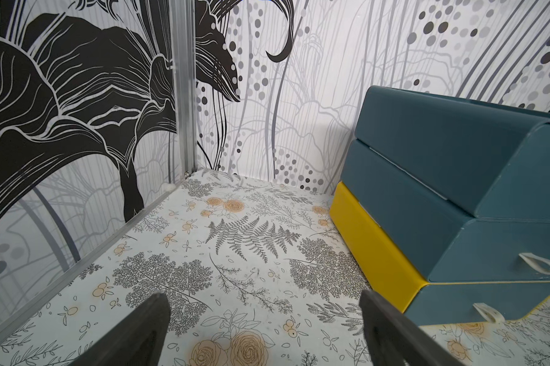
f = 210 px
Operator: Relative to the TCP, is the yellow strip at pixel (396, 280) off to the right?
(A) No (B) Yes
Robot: B
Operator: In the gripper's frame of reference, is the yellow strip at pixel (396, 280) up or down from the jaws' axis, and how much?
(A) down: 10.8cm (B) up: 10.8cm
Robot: A
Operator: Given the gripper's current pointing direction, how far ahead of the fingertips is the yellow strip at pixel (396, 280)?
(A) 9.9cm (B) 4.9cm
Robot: A
